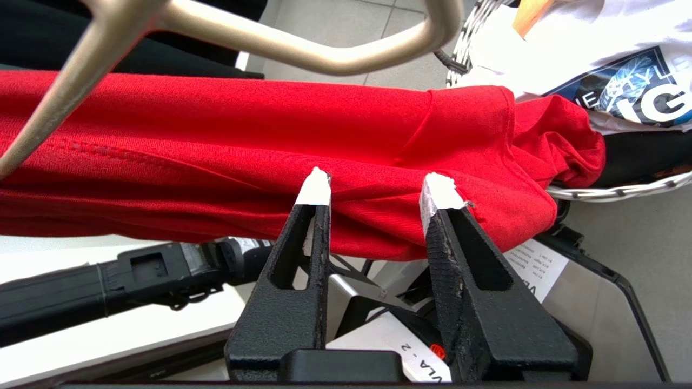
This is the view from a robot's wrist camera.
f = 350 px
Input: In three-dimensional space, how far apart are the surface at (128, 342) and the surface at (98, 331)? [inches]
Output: about 4.1 in
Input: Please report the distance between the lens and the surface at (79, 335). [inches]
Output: about 42.7 in
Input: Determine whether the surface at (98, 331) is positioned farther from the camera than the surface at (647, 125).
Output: yes
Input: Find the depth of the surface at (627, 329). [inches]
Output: about 18.5 in
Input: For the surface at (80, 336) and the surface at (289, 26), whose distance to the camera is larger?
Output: the surface at (289, 26)
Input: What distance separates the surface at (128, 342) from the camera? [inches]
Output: about 45.0 in
